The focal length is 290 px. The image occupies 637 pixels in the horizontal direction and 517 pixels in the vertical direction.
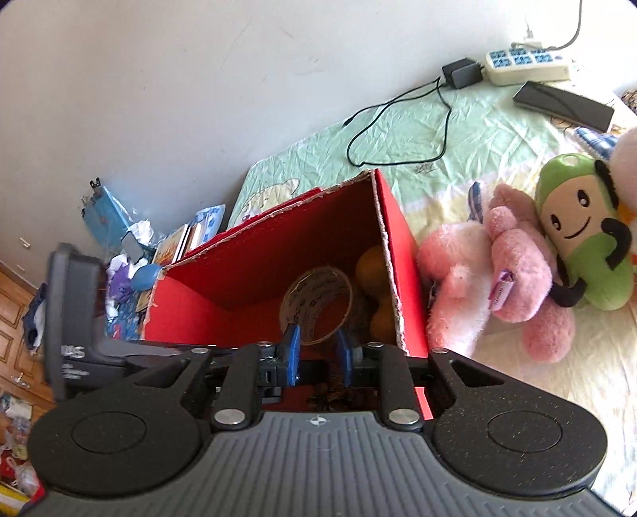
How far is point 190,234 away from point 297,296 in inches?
15.75

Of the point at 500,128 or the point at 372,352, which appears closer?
the point at 372,352

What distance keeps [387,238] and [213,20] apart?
1.616ft

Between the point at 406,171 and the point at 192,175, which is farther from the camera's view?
the point at 192,175

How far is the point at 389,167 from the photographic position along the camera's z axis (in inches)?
14.89

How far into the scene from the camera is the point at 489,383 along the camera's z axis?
66 millimetres

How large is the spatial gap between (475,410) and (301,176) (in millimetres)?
462

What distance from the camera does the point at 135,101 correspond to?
472 millimetres

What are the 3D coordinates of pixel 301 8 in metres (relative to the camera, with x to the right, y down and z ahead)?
(-0.029, -0.400, 0.355)

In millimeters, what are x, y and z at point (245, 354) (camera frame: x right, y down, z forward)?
(-23, 30, 85)

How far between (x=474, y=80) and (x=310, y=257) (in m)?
0.40

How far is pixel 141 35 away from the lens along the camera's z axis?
0.36 metres

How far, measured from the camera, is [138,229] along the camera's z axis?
0.68 metres

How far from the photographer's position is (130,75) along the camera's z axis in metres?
0.42

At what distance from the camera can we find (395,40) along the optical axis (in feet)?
1.27

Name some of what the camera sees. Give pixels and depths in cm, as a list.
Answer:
- tape roll [317, 304]: 30.2 cm
- power strip [526, 64]: 29.6 cm

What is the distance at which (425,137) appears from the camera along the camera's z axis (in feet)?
1.22
